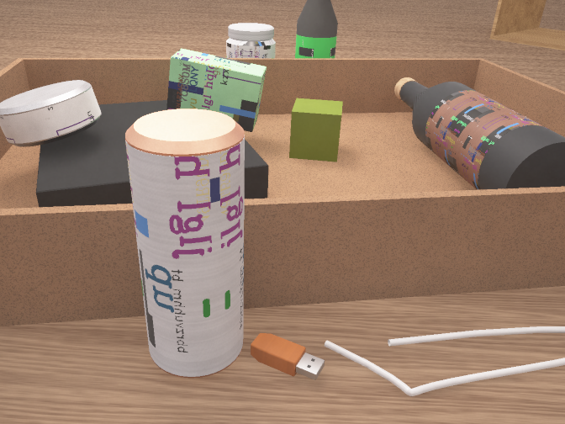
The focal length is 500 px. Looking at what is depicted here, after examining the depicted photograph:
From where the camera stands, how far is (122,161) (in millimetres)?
427

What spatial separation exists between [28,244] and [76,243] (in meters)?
0.03

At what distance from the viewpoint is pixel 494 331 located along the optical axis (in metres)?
0.30

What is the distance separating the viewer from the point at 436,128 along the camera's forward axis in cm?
50.5

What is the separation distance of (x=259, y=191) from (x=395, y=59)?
334 millimetres

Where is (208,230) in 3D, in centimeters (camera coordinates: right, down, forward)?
(-3.3, 0.8, 22.0)

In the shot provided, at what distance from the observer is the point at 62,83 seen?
1.520 ft

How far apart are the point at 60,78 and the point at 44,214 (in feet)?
1.31

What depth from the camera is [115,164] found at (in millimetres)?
420

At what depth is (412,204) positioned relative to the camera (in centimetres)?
30.0

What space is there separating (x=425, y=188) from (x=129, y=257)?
303mm

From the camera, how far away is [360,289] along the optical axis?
0.33 metres

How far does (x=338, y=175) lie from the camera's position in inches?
19.68

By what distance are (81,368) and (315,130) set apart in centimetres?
33.4

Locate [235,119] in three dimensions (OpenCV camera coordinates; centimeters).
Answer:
(-5.1, -10.1, 54.1)

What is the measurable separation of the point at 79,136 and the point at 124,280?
0.24 meters

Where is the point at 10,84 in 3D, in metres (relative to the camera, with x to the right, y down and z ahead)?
(-0.298, -0.140, 0.537)

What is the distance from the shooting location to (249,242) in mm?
294
